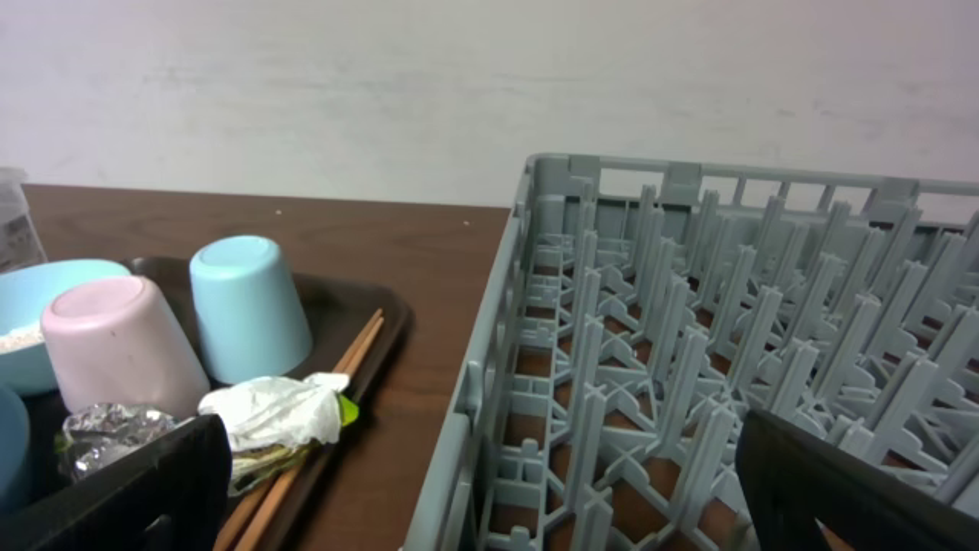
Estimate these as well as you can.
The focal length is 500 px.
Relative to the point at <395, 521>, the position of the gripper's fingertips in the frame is higher.
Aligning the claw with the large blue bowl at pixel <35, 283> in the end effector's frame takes 32.4 centimetres to the left and 8.2 centimetres down.
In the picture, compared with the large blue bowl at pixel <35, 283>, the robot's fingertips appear lower.
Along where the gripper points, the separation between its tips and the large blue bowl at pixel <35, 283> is 24.4 centimetres.
